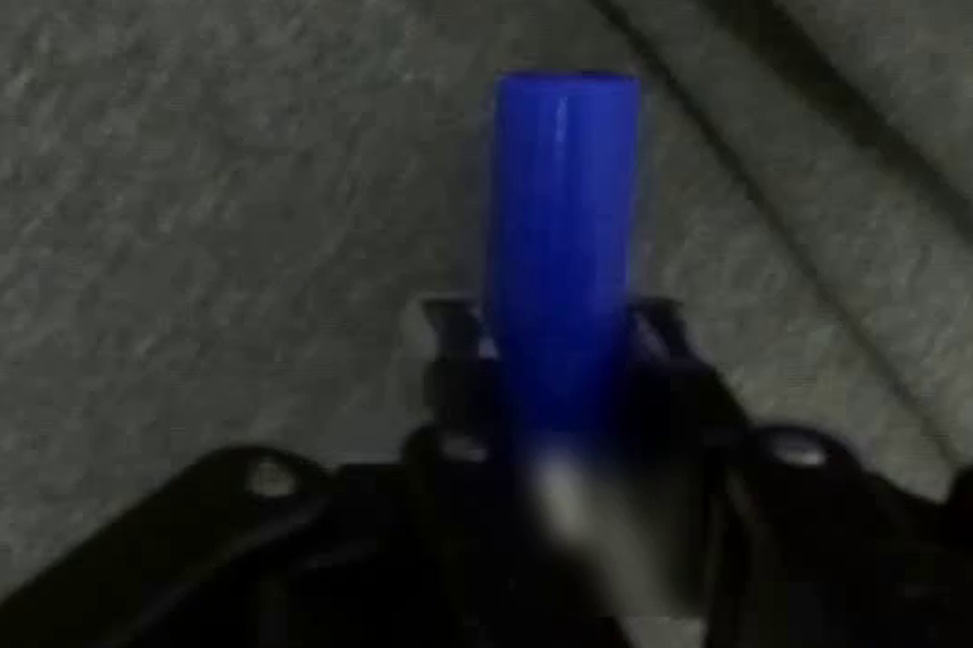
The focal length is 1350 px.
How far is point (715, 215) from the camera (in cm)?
19.6
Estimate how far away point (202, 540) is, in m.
0.111
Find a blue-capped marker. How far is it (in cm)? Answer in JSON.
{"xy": [566, 112], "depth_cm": 15.2}
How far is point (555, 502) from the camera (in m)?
0.155
